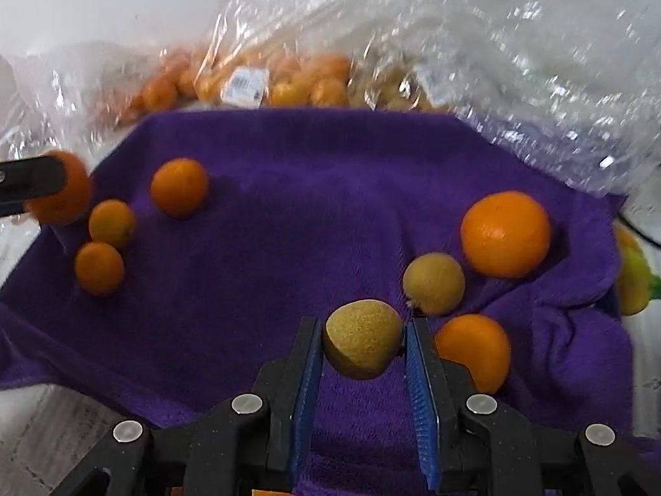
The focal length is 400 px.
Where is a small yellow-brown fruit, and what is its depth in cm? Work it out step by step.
Position in the image: (363, 346)
Edge pixels: (359, 380), (365, 299)
Size in the image = √((365 − 359)² + (380 − 299)²) = 81 px
True size ≈ 2.5 cm
Distance from the camera = focal length × true size / size in the image = 400 × 2.5 / 81 = 12.3 cm
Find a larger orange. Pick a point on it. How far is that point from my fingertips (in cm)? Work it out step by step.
Where the fingertips would meet: at (367, 338), depth ≈ 12.9 cm
Larger orange: at (505, 233), depth ≈ 16.6 cm
Ahead = object depth − fingertip depth = 16.6 − 12.9 = 3.7 cm
Right of the fingertips ≈ 6.1 cm
Down from the fingertips ≈ -3.5 cm
Straight-line distance = √(ahead² + right² + down²) = √(3.7² + 6.1² + (-3.5)²) = 7.9 cm
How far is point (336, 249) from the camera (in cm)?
21.1
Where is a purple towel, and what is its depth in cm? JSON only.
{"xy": [253, 254], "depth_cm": 21.5}
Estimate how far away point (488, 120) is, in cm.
22.2
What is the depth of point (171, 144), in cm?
28.4
